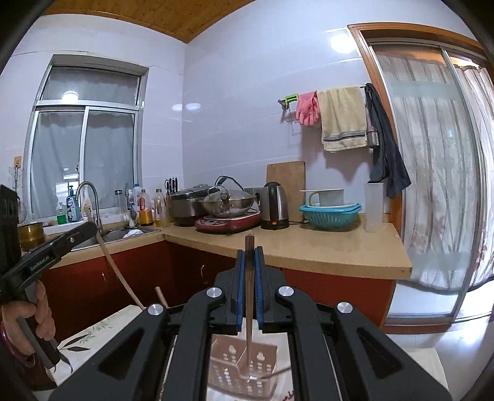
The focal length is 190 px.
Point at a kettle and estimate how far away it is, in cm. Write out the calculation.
Pixel: (273, 202)
Opposite edges: (260, 206), (287, 204)
Size in the image = √((287 − 260)² + (206 − 204)²) = 27 px
Real size ≈ 13.5 cm
Depth = focal length × real size ÷ size in the image = 190 × 13.5 ÷ 27 = 95.0 cm
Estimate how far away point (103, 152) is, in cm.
126.2
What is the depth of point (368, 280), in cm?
41.9
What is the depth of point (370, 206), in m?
0.678
